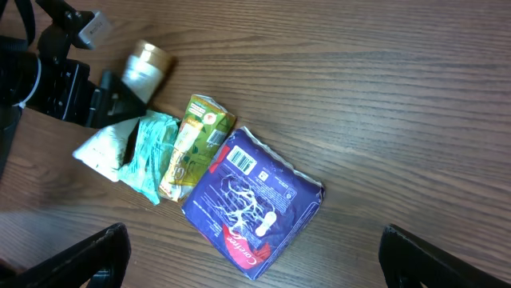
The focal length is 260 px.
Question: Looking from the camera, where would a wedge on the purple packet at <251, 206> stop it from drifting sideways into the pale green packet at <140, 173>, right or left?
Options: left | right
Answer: left

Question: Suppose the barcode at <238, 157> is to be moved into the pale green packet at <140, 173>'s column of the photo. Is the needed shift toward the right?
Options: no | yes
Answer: no

